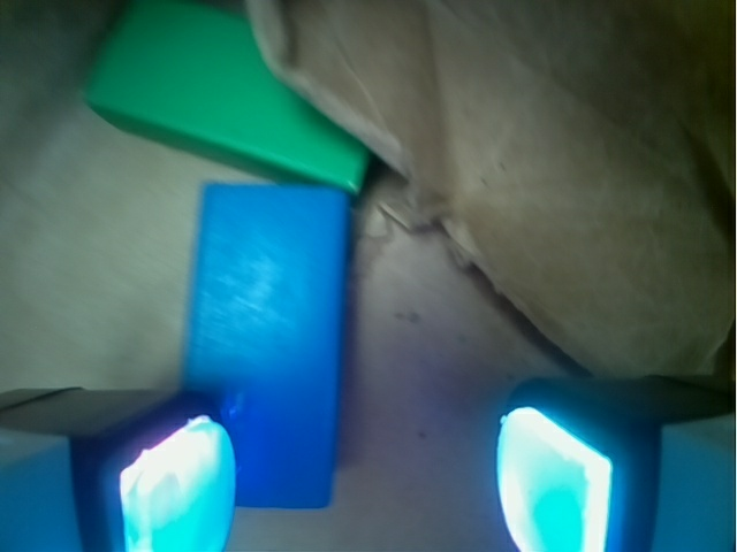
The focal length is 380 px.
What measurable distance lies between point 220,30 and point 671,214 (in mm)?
111

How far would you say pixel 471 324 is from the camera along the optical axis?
8.5 cm

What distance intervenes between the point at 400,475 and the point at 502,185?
0.228ft

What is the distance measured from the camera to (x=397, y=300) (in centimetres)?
8.6

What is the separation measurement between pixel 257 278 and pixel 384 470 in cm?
5.0

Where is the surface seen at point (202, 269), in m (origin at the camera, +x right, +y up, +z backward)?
(-0.028, 0.002, -0.071)

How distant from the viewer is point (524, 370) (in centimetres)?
8.4

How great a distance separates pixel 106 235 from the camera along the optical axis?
85 mm

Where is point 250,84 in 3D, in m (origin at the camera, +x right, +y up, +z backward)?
(-0.020, 0.040, -0.075)

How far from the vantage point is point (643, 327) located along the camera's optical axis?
0.079 m

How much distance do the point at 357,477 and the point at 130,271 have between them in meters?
0.068

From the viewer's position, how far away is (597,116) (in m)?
0.088

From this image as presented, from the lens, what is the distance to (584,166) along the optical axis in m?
0.087

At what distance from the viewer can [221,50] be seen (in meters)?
0.076

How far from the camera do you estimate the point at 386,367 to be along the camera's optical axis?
0.276ft

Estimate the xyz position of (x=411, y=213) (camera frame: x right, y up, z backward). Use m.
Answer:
(0.014, 0.015, -0.084)

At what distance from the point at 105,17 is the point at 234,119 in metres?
0.047

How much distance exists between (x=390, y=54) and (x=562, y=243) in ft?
0.182
